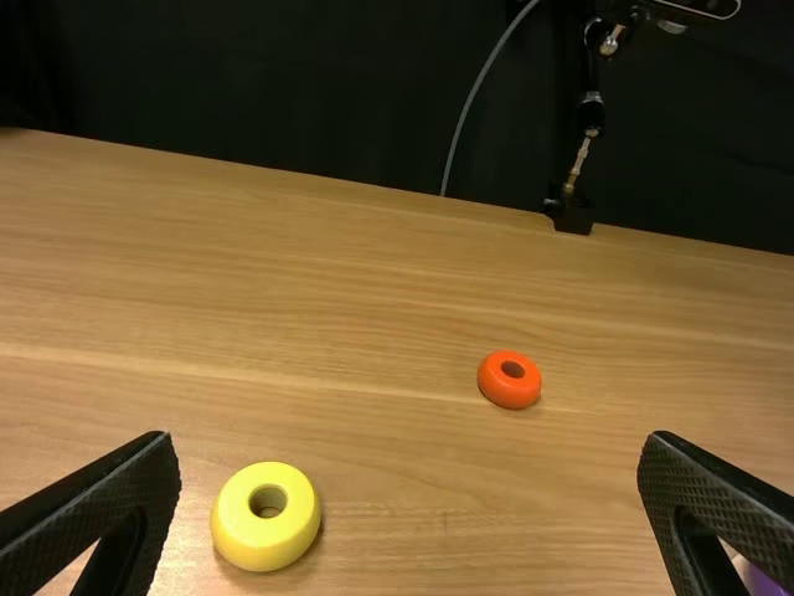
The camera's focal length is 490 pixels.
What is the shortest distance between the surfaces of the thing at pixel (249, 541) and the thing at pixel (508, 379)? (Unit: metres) around 0.138 meters
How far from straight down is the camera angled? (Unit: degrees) around 56 degrees
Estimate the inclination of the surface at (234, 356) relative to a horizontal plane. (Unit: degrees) around 0 degrees
